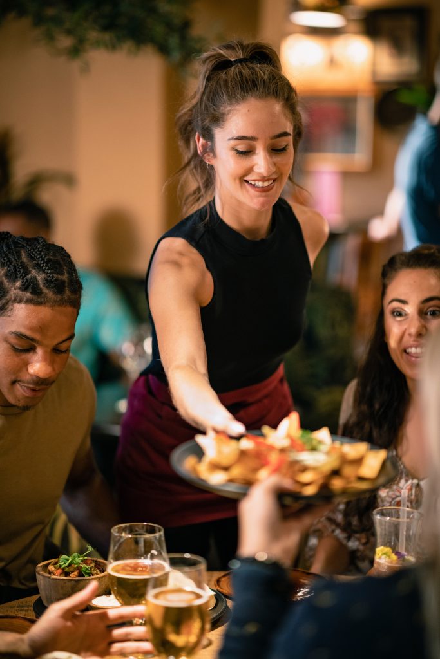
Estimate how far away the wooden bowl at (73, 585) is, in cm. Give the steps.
Endpoints: (37, 587), (107, 571)
Actual size ≈ 11.9 cm
Size in pixels = √((107 - 37)² + (587 - 571)²) = 72 px
Focal length ≈ 860 px
Distance from the camera = focal length × actual size / size in pixels = 860 × 11.9 / 72 = 142.1 cm
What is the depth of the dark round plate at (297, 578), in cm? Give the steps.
Endpoints: (215, 582), (314, 584)
Actual size ≈ 18.8 cm
Size in pixels = √((314 - 215)² + (584 - 582)²) = 99 px
Distance from the camera = focal length × actual size / size in pixels = 860 × 18.8 / 99 = 163.3 cm
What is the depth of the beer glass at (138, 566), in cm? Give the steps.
Endpoints: (137, 522), (137, 605)
Actual size ≈ 13.8 cm
Size in pixels = 605 - 522 = 83 px
Distance from the camera = focal length × actual size / size in pixels = 860 × 13.8 / 83 = 143.0 cm
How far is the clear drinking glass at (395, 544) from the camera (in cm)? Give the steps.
Endpoints: (389, 506), (389, 572)
Actual size ≈ 12.4 cm
Size in pixels = 572 - 506 = 66 px
Distance from the camera = focal length × actual size / size in pixels = 860 × 12.4 / 66 = 161.6 cm
